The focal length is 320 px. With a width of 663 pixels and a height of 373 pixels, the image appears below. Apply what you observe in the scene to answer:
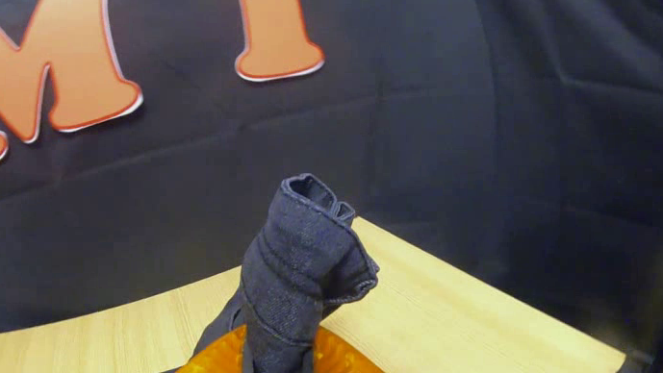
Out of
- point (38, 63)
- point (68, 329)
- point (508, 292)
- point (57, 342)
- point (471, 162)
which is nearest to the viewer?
point (38, 63)

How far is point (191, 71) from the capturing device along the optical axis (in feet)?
1.417

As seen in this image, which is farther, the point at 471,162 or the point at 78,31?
the point at 471,162

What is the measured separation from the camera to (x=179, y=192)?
50.0cm

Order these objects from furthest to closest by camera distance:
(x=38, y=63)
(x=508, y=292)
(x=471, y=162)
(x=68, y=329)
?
(x=508, y=292) > (x=471, y=162) > (x=68, y=329) > (x=38, y=63)

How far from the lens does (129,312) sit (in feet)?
1.571

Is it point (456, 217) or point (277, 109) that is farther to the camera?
point (456, 217)

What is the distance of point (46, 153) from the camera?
340 mm

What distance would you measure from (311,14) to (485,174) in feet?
1.940

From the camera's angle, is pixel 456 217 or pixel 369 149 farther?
pixel 456 217

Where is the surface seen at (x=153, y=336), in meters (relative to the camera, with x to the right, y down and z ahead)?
(-0.297, 0.302, 0.417)

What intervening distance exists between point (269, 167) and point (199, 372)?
517 millimetres

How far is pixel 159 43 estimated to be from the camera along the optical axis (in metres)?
0.384

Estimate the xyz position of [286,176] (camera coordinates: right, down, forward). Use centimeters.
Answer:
(-8.8, -2.3, 60.8)

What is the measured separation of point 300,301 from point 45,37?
544 mm

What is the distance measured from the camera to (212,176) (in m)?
0.523

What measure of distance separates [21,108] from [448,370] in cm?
77.0

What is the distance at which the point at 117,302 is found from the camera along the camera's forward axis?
1.640 ft

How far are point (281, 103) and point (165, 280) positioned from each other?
46.5 centimetres

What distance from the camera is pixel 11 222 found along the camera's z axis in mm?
328

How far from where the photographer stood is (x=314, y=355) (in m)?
0.103

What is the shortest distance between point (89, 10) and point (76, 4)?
2.9 centimetres

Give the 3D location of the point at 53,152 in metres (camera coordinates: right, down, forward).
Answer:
(-0.437, -0.070, 0.347)
